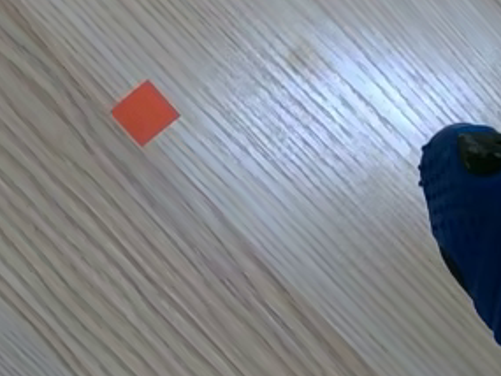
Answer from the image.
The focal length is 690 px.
The span of the small orange-red square at (145, 113) from edge to edge is 1.9 centimeters.
From the lens, the small orange-red square at (145, 113) is about 27.0 centimeters away.
